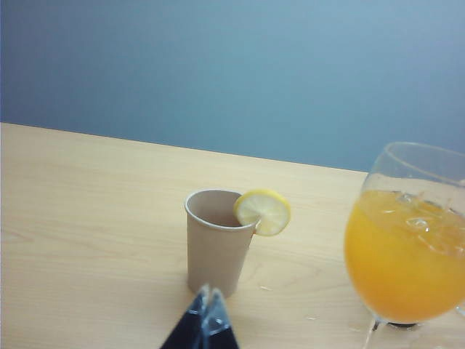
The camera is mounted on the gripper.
Prompt: How wide is the lemon slice, so I know how far to open the claw (m)? A rough figure will do.
Response: 0.04 metres

Prompt: depth check: the goblet vs the lemon slice, which is farther
Response: the lemon slice

Prompt: longest dimension the lemon slice
Report lengths in m. A rough figure will do.
Response: 0.05 metres

